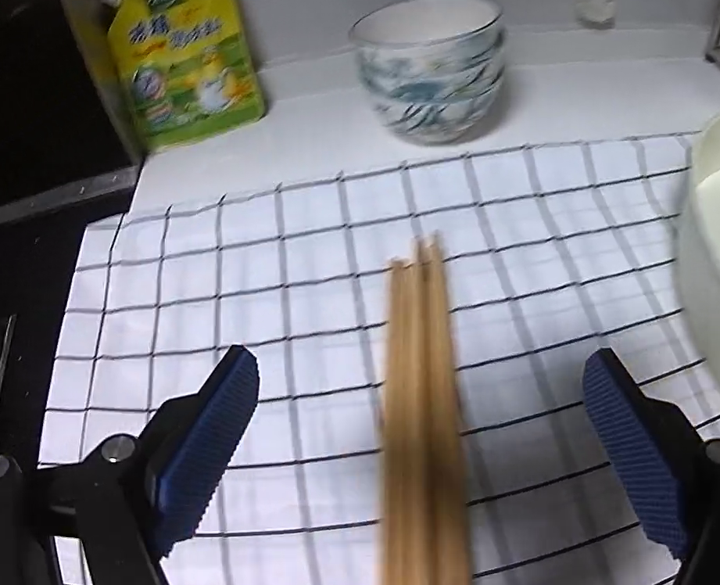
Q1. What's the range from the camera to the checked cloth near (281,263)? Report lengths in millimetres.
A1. 328 millimetres or so.

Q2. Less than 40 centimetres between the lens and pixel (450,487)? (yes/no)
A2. Yes

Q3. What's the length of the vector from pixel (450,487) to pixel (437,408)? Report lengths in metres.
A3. Around 0.046 metres.

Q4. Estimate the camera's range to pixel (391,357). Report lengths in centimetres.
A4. About 28.0 centimetres.

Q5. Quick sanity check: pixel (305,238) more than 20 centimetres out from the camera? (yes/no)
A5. Yes

